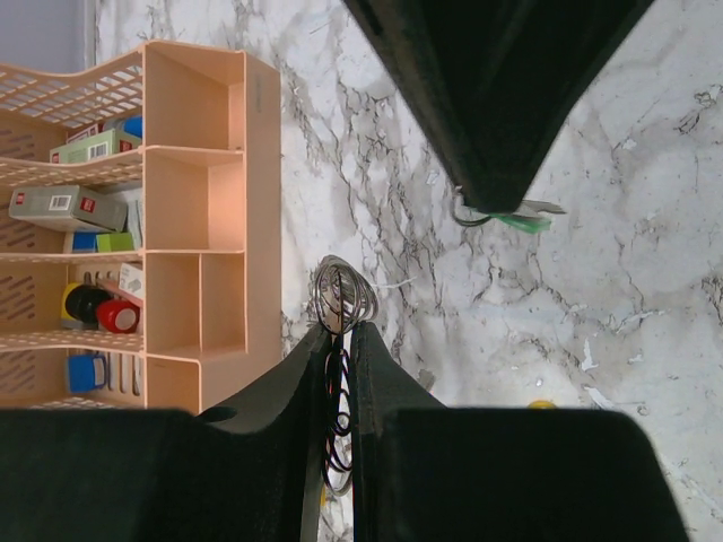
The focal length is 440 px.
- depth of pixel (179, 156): 36 centimetres
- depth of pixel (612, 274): 26 centimetres
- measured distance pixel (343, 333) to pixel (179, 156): 29 centimetres
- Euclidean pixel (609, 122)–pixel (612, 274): 9 centimetres
